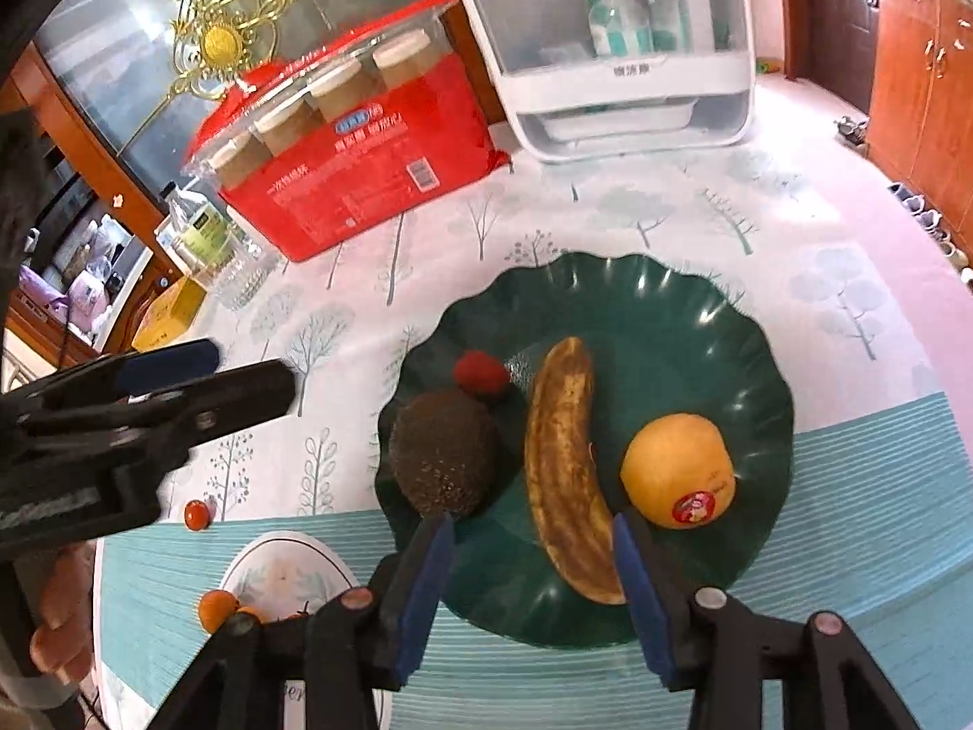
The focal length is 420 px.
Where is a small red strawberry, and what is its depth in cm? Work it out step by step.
Location: (481, 372)
Edges: (455, 362), (508, 388)
Span in the image = √((508 − 455)² + (388 − 362)²) = 59 px
True span ≈ 3.6 cm
Distance from the camera = focal length × true span / span in the image = 420 × 3.6 / 59 = 25.6 cm
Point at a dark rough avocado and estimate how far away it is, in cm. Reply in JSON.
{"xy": [444, 450], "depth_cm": 20.2}
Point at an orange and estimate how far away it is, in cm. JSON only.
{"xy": [678, 471], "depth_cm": 16.9}
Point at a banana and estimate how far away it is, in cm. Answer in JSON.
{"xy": [568, 473], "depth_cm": 19.4}
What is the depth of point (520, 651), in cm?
19.7
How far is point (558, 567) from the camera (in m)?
0.182
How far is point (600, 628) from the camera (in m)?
0.173
